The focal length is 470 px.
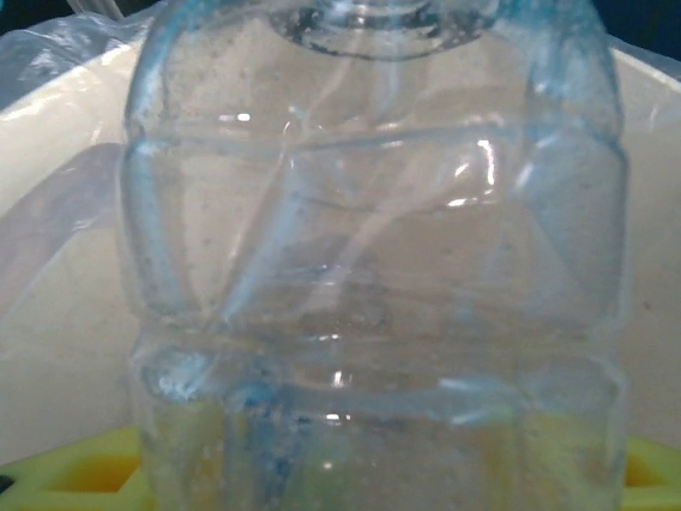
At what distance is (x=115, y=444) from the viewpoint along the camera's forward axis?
0.070 meters

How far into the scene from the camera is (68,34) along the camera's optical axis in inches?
6.08

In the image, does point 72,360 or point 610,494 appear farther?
point 72,360

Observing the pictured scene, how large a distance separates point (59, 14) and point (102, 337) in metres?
0.499

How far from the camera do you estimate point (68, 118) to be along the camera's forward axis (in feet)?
0.529

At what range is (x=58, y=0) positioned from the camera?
511 mm

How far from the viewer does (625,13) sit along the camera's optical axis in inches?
6.24

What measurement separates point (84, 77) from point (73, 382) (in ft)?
0.377

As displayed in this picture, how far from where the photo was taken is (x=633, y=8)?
6.12 inches

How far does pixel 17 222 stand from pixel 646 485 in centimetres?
19.2

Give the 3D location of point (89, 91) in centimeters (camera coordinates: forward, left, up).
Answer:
(16.2, 8.8, 5.7)

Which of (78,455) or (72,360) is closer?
(78,455)

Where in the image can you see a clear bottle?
[365, 257]

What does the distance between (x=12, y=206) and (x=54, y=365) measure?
0.062 meters

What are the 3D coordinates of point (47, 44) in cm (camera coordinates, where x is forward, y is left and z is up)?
(15.2, 9.6, 6.9)

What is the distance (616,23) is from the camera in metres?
0.162

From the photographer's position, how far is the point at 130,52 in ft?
0.532
